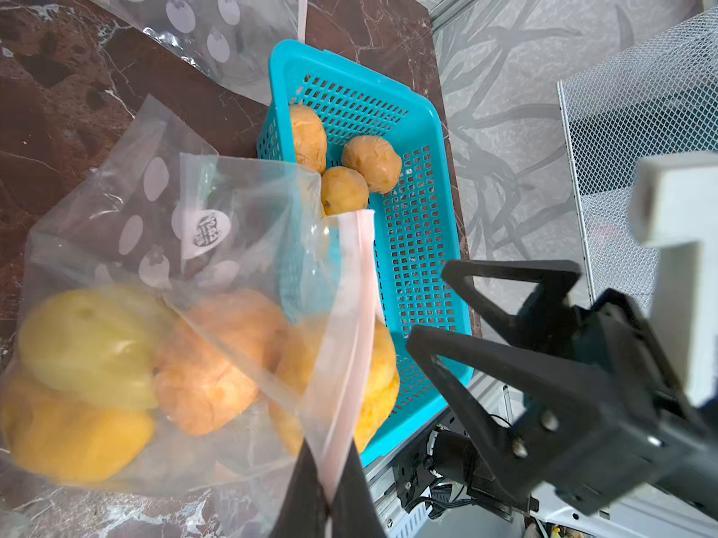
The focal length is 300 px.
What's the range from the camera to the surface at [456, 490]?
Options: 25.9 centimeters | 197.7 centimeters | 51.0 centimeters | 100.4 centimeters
51.0 centimeters
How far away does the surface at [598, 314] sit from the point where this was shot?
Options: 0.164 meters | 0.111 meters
0.164 meters
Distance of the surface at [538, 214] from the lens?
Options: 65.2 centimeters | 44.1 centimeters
65.2 centimeters
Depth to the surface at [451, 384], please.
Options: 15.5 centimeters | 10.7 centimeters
15.5 centimeters
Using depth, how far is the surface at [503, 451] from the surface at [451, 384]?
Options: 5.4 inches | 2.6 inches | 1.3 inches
1.3 inches
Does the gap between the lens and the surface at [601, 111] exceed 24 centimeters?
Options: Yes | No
Yes
